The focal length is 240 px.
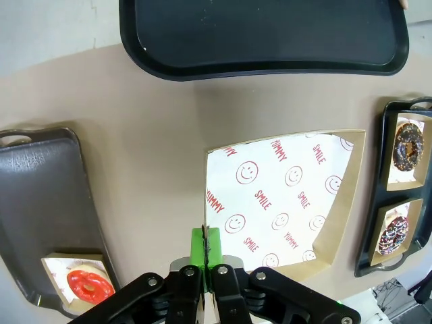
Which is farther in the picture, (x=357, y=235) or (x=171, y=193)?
(x=357, y=235)

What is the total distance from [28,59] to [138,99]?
0.207m

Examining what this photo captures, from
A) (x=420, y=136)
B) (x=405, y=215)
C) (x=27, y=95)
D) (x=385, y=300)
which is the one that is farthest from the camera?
(x=385, y=300)

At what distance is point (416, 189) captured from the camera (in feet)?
1.411

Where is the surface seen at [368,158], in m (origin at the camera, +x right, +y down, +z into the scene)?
(0.292, -0.016, 0.393)

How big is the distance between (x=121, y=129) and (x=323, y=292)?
0.553m

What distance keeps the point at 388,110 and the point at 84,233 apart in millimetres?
572

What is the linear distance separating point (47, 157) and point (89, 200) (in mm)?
99

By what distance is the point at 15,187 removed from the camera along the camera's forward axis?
1.102 ft

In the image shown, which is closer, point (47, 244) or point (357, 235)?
point (47, 244)

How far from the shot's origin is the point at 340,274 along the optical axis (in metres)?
0.477

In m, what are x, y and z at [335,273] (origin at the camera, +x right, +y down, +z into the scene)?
(0.283, 0.244, 0.473)

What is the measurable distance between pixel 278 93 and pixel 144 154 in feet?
0.713

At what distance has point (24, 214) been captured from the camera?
0.352m

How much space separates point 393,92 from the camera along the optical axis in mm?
361

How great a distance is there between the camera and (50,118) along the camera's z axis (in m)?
0.315

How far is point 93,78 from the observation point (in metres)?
0.308

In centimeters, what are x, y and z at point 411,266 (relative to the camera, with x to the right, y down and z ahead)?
(61.8, 30.8, 52.9)

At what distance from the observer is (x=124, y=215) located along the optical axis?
0.375 m

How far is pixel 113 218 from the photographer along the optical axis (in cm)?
37.5

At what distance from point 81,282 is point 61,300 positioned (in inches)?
5.58

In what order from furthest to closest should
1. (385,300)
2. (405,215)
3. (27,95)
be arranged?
(385,300) > (405,215) > (27,95)
